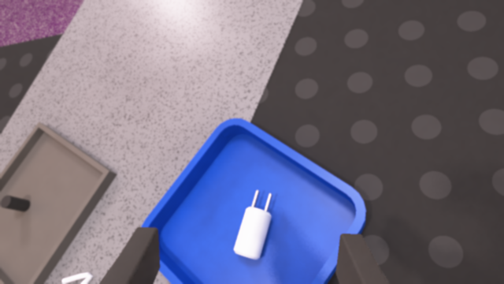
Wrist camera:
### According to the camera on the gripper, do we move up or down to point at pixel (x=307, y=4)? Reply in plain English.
Per the wrist feed, pointing the jaws at pixel (x=307, y=4) needs a move up.

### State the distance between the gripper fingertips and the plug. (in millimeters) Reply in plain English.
The gap from the gripper tips to the plug is around 125 mm.

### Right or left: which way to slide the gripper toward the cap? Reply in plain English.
With the gripper as reference, the cap sits to the left.

